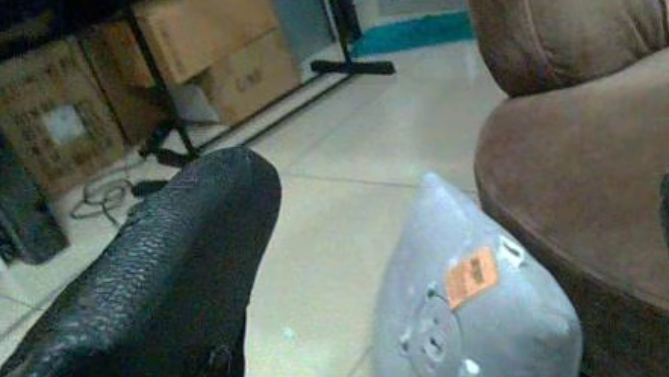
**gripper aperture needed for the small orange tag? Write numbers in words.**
Five centimetres

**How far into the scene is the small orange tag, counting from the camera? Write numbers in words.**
Fifty centimetres

